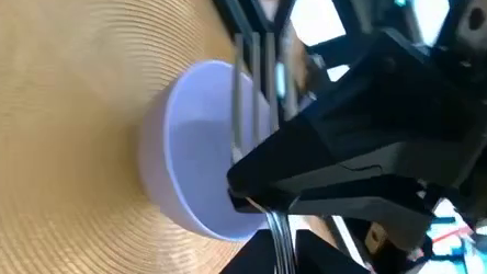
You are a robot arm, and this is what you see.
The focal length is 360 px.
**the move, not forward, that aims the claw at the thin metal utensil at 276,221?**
0.4cm left and 0.5cm up

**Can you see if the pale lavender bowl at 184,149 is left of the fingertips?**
Yes

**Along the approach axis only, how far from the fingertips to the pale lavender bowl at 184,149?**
23.4cm

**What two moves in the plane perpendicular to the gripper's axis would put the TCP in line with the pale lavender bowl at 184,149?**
7.9cm left and 3.4cm down

